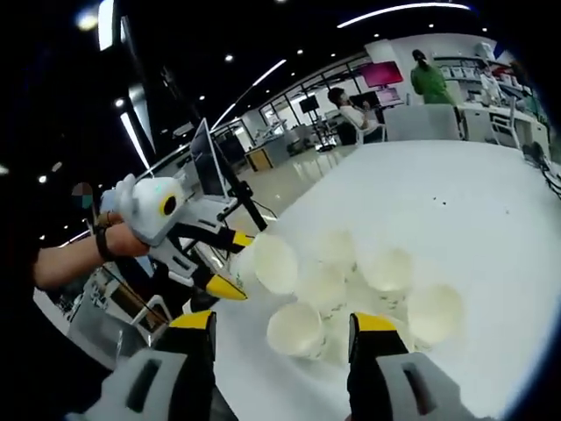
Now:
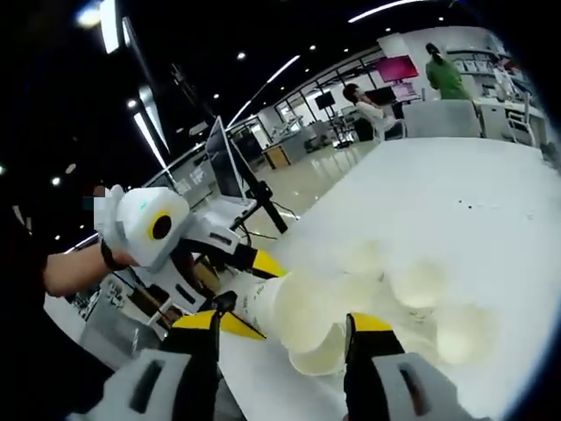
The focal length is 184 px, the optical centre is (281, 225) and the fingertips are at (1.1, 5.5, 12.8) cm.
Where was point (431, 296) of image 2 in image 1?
[401, 280]
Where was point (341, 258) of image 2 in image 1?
[317, 248]
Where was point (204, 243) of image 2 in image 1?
[194, 226]
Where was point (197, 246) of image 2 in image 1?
[188, 229]
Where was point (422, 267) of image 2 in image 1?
[392, 254]
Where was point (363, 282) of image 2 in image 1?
[337, 270]
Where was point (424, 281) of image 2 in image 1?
[395, 268]
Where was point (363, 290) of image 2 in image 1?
[337, 278]
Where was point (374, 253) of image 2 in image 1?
[348, 244]
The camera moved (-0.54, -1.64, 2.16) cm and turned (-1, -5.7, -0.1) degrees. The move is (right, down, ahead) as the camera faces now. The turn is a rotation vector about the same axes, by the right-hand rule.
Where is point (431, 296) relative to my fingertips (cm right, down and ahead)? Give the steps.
Same point in image 1: (401, 280)
Lens distortion: too large to triangulate
Depth by eye ≈ 14.3 cm
Right of the camera ≈ 16.8 cm
Down from the camera ≈ 7.8 cm
From the fingertips = (right, down, depth) - fingertips = (16.8, 7.8, 14.3) - (1.1, 5.5, 12.8) = (15.7, 2.3, 1.5) cm
Between the fingers? no
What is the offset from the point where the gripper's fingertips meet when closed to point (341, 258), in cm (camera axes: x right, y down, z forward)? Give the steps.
Same point in image 1: (317, 248)
Lens distortion: small
With the camera's turn undone = (317, 248) rotated by (1, 5.7, 0.1) degrees = (336, 245)
Shift in y = 245 - 258 = -13 px
Pixels from centre = 245 - 225 = 20 px
Depth = (focal length × move down - pixels from centre × move ahead) / shift = (184 × (-1.64) - 20 × 2.16) / (-13) = (-301.76 - 43.2) / (-13) = -344.96 / (-13) = 26.5 cm
Right of the camera ≈ 9.0 cm
Down from the camera ≈ 4.9 cm
From the fingertips = (right, down, depth) - fingertips = (9.0, 4.9, 26.5) - (1.1, 5.5, 12.8) = (7.9, -0.6, 13.7) cm
Between the fingers? no
